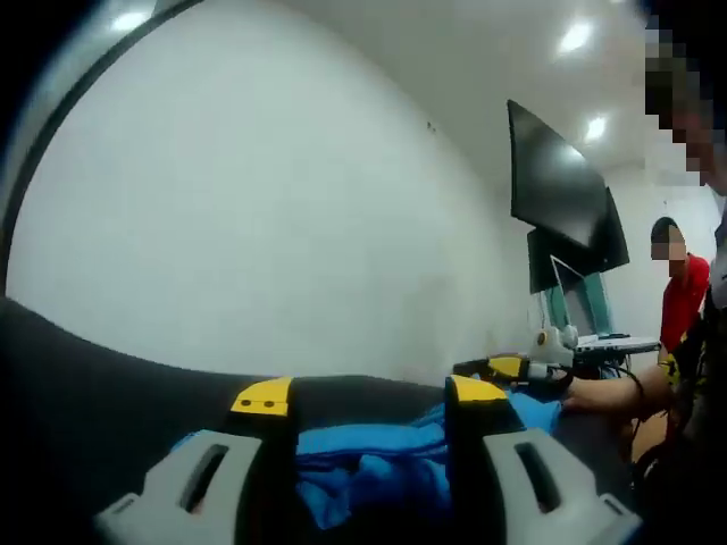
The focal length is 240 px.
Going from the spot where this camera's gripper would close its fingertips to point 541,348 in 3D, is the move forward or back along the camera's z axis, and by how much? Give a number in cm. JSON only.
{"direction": "forward", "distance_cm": 18.4}

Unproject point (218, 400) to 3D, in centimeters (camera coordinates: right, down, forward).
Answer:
(-22.6, 19.3, 27.4)

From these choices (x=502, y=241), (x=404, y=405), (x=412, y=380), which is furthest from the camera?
(x=502, y=241)

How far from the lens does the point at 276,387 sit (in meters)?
0.093

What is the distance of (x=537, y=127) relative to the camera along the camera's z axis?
47.5 cm

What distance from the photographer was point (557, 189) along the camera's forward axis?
1.631 feet

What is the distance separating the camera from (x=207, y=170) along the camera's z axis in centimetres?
47.9

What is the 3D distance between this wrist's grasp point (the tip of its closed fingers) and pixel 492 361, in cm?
24.4

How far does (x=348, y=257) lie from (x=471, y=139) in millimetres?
1709

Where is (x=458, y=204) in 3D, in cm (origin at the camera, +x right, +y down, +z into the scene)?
(61.4, -45.9, 150.7)

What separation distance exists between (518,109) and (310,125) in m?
0.692

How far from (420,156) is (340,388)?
125.9cm

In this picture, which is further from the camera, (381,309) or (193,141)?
(381,309)

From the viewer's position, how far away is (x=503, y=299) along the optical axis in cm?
205.0

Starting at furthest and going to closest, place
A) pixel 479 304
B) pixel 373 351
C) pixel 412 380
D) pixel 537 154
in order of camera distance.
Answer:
pixel 479 304 → pixel 412 380 → pixel 373 351 → pixel 537 154

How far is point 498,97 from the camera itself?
1.235 m

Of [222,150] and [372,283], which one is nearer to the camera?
[222,150]

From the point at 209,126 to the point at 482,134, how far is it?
1973 millimetres

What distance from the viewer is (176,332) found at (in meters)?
0.398

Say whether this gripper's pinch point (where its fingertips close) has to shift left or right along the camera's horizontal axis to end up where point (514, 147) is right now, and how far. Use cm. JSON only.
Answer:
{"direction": "right", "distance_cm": 37.3}

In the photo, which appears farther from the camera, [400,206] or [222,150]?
[400,206]

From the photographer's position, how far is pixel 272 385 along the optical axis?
0.309ft

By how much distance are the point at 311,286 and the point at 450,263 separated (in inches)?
35.00

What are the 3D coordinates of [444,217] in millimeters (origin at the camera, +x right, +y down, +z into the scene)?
(449, -322, 1332)

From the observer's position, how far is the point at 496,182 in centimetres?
215.2

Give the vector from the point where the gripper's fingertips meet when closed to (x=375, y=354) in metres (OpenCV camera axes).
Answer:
(0.029, 0.242, 0.697)

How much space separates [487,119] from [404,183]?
1183 millimetres
